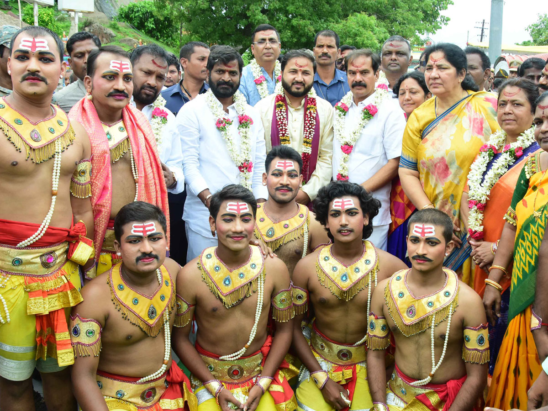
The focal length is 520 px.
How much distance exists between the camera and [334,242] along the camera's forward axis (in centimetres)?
400

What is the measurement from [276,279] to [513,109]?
7.13 feet

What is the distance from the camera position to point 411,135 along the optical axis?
15.0 ft

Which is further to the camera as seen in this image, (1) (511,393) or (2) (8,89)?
(2) (8,89)

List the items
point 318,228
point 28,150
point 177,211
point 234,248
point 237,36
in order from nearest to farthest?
1. point 28,150
2. point 234,248
3. point 318,228
4. point 177,211
5. point 237,36

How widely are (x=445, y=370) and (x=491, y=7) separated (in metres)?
7.59

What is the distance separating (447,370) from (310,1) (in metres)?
16.7

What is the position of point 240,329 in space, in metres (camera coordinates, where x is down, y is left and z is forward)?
(0.87, 0.23, 3.65)

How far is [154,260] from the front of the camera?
3295mm

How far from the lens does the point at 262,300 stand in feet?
12.1

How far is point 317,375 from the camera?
12.3ft

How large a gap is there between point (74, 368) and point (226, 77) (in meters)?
2.88

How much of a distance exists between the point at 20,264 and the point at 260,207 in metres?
1.91

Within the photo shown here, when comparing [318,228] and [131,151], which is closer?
[131,151]

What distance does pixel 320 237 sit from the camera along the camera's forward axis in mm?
4328

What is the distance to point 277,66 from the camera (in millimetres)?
6418

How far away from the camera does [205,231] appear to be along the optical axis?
4766 mm

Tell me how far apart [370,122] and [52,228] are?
10.1ft

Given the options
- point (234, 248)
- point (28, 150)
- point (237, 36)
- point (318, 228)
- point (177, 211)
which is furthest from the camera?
point (237, 36)

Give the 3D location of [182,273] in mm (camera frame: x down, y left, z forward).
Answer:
(480, 641, 3674)

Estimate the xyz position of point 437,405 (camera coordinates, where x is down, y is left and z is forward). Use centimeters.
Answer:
(129, -106, 338)

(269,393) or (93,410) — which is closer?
(93,410)

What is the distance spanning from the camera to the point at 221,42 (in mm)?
18953
